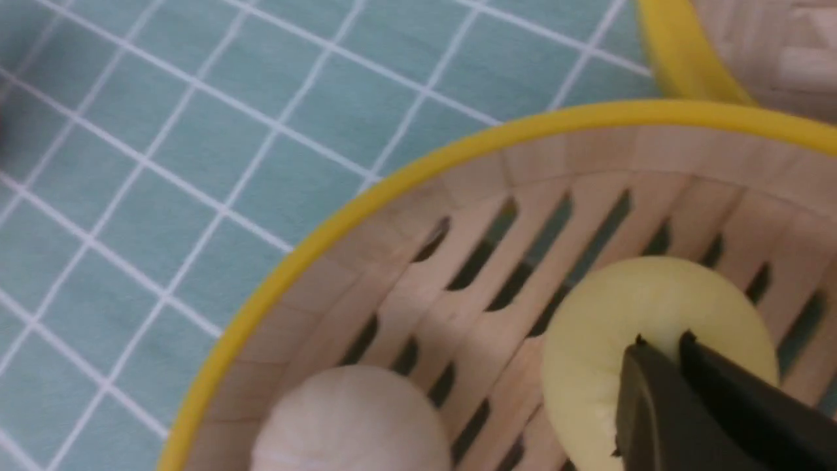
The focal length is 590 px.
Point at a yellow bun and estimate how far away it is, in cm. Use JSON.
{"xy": [655, 296], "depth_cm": 11.7}
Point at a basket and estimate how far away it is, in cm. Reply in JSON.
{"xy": [416, 290], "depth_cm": 18.0}
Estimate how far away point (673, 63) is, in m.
0.170
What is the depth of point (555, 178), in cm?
17.6
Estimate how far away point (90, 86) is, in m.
0.264
